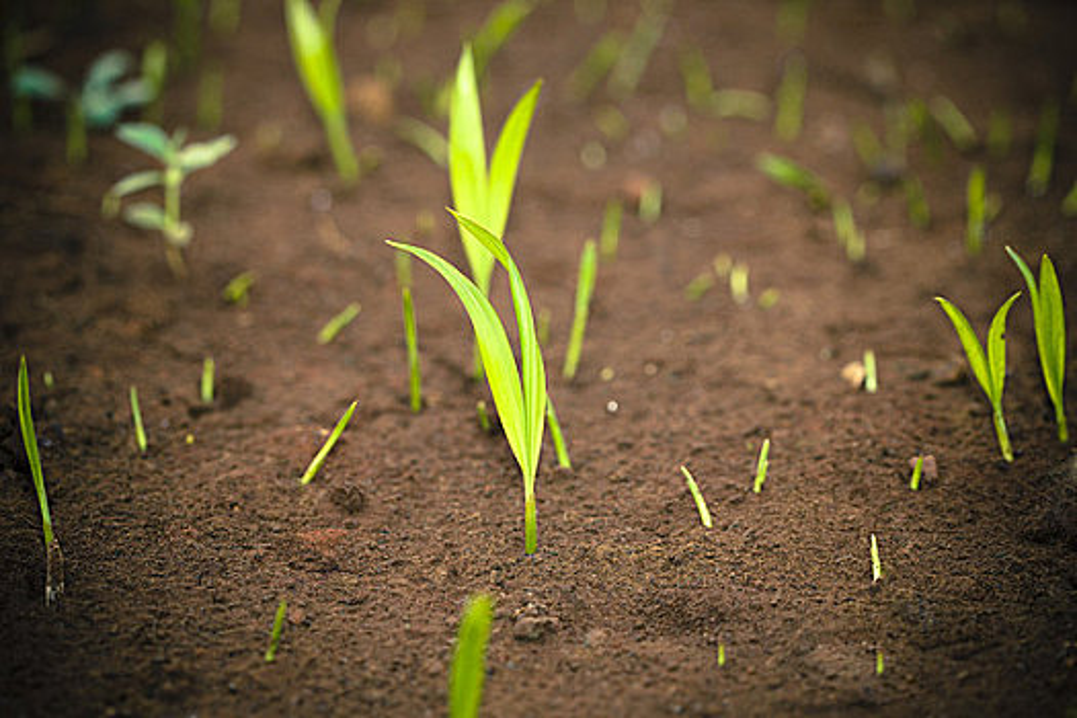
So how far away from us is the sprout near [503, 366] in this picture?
About 30.2 cm.
